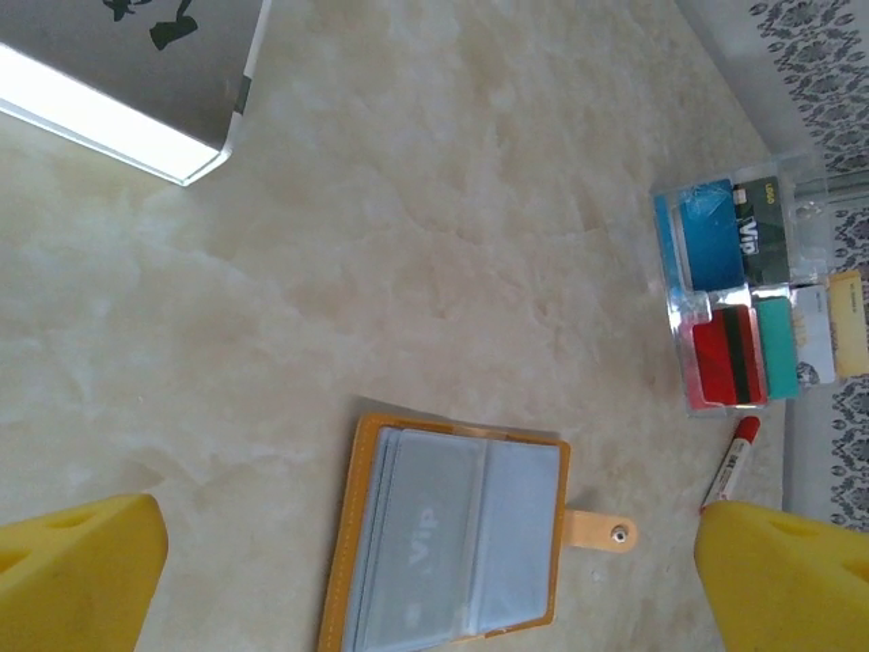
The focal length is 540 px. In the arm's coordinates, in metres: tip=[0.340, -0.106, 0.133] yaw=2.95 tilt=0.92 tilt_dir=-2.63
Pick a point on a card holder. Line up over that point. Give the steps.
Card holder: pixel (450, 542)
Spot straight below the gripper: (178, 454)
Offset right in the image ≈ 0.122 m
Offset up in the image ≈ -0.051 m
Image right, in the arm's axes = (cos(yaw), sin(yaw)) = (cos(2.95), sin(2.95)) = (-0.982, 0.190)
Image up, in the arm's axes = (-sin(yaw), cos(yaw)) = (-0.190, -0.982)
Move = offset right · image right + offset up · image up = 0.122 · (-0.982, 0.190) + (-0.051) · (-0.190, -0.982) = (-0.110, 0.073) m
New position = tip + move = (0.340, -0.106) + (-0.110, 0.073) = (0.230, -0.033) m
Length of the move = √((-0.110)² + 0.073²) = 0.132 m
Lined up already (within 0.02 m)? 0.132 ≥ 0.02, so no
